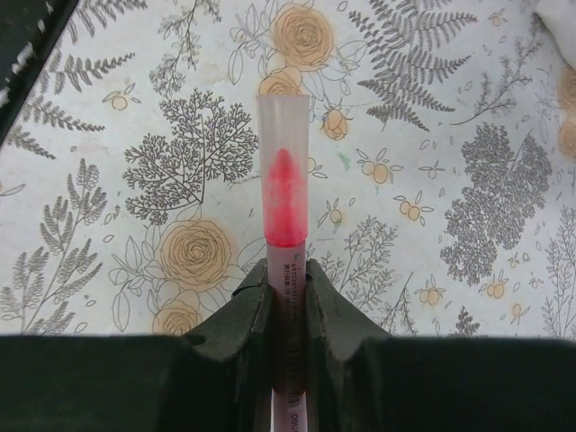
In this image, the depth of pixel (547, 126) is roughly 307 millimeters.
Pixel (291, 127) has a depth from the camera of 98 millimeters.
Pixel (302, 293) sits 110 millimeters from the camera.
